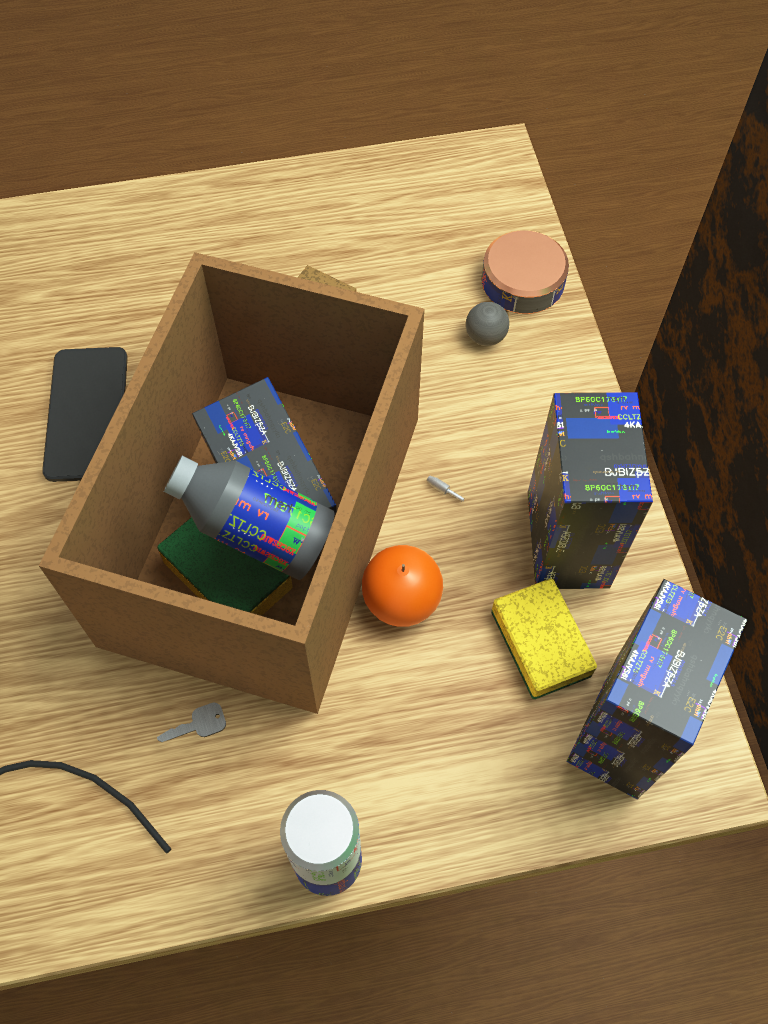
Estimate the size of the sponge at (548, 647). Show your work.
Actual size ≈ 8.8 cm
Opposite edges: (521, 590), (566, 686)
Size in pixels = √((566 - 521)² + (686 - 590)²) = 106 px
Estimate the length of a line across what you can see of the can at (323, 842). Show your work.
Actual size ≈ 5.0 cm
Opposite edges: (289, 858), (358, 826)
Size in pixels = √((358 - 289)² + (858 - 826)²) = 76 px
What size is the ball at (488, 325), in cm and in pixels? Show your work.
Actual size ≈ 4.1 cm
Opposite edges: (488, 302), (488, 345)
Size in pixels = 345 - 302 = 43 px
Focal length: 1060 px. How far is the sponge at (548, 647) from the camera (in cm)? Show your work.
Depth = focal length × actual size / size in pixels = 1060 × 8.8 / 106 = 88.0 cm
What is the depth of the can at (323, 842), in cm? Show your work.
Depth = focal length × actual size / size in pixels = 1060 × 5.0 / 76 = 69.7 cm
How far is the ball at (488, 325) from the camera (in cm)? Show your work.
Depth = focal length × actual size / size in pixels = 1060 × 4.1 / 43 = 101.1 cm
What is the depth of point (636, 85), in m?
2.155
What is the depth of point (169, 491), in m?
0.778
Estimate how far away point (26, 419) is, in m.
1.007
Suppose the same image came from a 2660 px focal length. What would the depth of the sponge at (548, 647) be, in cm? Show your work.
Depth = focal length × actual size / size in pixels = 2660 × 8.8 / 106 = 220.8 cm
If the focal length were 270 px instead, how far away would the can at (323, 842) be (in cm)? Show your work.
Depth = focal length × actual size / size in pixels = 270 × 5.0 / 76 = 17.8 cm
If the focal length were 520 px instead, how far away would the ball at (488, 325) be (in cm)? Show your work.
Depth = focal length × actual size / size in pixels = 520 × 4.1 / 43 = 49.6 cm
